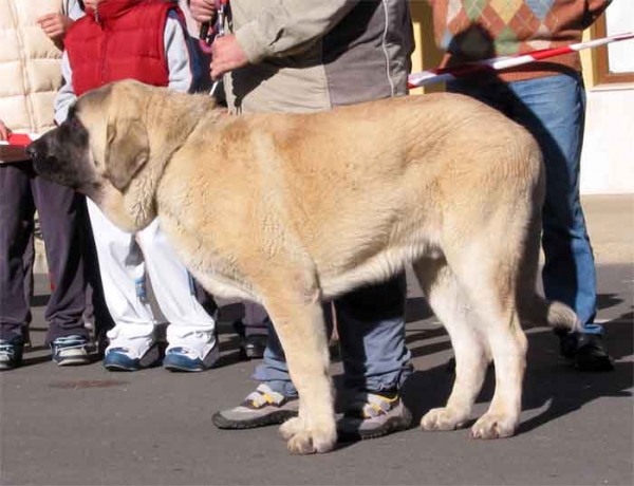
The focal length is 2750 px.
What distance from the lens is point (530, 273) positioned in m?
11.2

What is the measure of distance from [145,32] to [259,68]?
243 centimetres

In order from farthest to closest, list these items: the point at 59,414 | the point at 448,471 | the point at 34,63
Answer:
the point at 34,63 > the point at 59,414 > the point at 448,471

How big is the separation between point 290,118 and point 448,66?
340 centimetres

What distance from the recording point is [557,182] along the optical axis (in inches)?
529

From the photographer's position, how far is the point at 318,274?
34.7ft

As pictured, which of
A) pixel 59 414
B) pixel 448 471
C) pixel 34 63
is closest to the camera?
pixel 448 471

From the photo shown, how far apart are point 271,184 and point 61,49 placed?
470 cm

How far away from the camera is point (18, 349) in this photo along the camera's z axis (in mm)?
14768

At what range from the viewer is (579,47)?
44.3ft

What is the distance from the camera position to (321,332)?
1052 centimetres

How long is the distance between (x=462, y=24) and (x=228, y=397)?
228cm

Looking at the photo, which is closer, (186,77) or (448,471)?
(448,471)

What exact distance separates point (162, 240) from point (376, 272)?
139 inches

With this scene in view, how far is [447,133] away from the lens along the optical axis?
10.5 meters

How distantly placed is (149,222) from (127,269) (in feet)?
11.3

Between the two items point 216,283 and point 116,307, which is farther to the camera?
point 116,307

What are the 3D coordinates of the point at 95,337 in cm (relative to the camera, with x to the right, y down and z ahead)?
(-125, 53, 1549)

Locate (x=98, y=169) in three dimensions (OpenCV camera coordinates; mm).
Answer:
(-856, -288, 10784)

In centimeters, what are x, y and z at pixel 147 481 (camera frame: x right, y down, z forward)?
(-63, 88, 1014)

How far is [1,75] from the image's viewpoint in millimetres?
14791

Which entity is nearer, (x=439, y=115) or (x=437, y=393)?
(x=439, y=115)

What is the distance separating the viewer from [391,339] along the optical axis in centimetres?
1132
